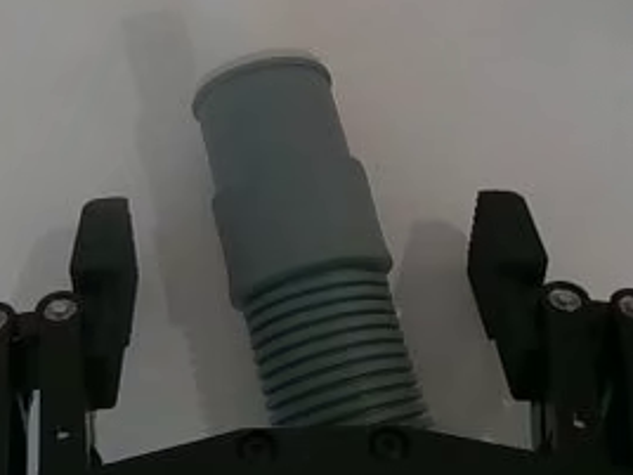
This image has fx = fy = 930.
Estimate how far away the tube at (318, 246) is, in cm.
13.5
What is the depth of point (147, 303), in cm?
13.6
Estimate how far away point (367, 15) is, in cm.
15.8
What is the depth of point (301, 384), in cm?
12.7
